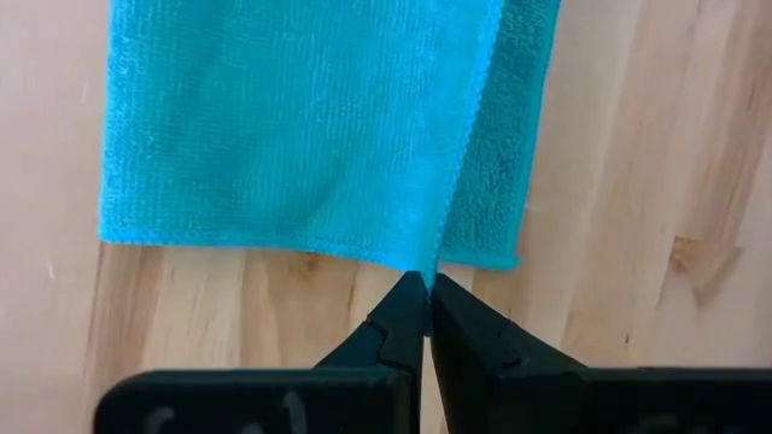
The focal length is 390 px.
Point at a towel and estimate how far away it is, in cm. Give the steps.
Pixel: (322, 121)
Edges: (105, 122), (534, 144)
Apparent span = sqrt((534 - 105)^2 + (144 - 122)^2) = 430 px
Physical span ≈ 14.2 cm
Distance from the camera = focal length * physical span / apparent span = 390 * 14.2 / 430 = 12.9 cm
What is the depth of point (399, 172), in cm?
13.7
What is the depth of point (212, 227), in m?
0.126
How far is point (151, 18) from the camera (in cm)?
11.3
